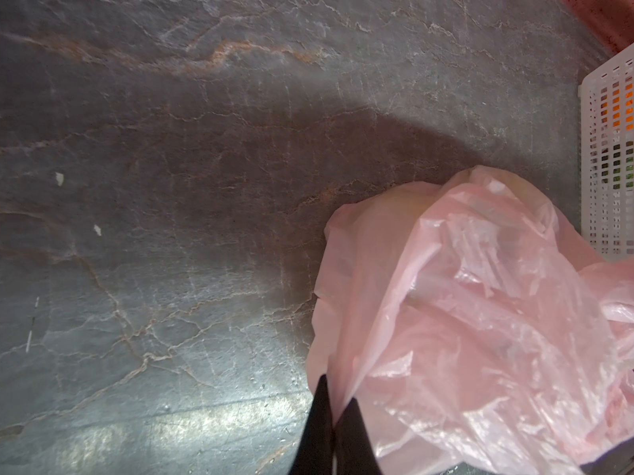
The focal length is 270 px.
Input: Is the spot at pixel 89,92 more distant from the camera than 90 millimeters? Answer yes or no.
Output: yes
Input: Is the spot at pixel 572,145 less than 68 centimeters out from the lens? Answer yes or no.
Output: yes
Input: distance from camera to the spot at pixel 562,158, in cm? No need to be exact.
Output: Approximately 38 centimeters.
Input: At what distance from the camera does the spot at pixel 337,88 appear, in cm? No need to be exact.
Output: Roughly 22 centimeters from the viewpoint.
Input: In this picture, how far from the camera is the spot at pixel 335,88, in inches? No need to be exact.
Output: Roughly 9 inches.
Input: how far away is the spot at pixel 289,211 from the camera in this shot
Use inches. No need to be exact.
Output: That's 8 inches.
